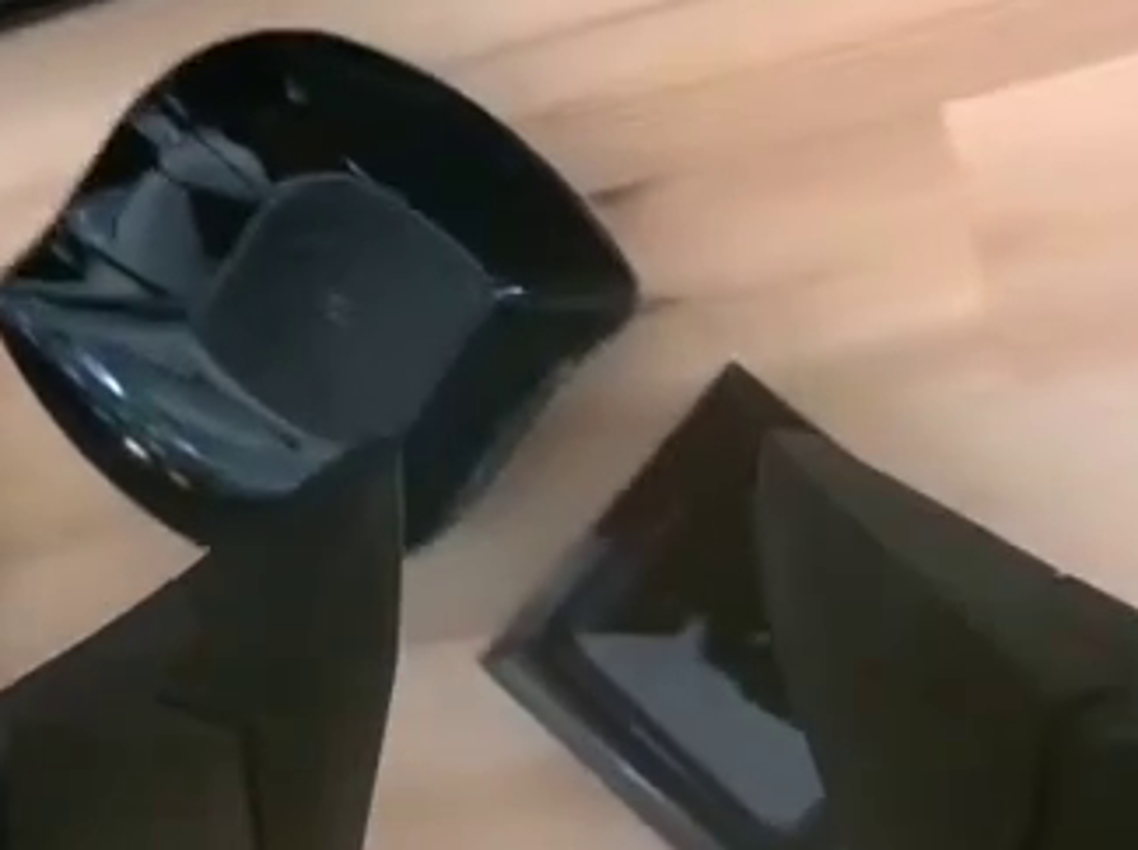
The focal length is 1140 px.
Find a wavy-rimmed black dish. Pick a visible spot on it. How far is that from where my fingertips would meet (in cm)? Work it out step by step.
Where the fingertips would meet: pixel (592, 483), depth ≈ 10.9 cm
Wavy-rimmed black dish: pixel (323, 278), depth ≈ 20.0 cm
Ahead = object depth − fingertip depth = 20.0 − 10.9 = 9.1 cm
Right of the fingertips ≈ -3.8 cm
Down from the fingertips ≈ -2.0 cm
Straight-line distance = √(ahead² + right² + down²) = √(9.1² + (-3.8)² + (-2.0)²) = 10.1 cm
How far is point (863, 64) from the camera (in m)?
0.188
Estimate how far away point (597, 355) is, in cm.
19.4
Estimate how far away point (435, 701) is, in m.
0.196
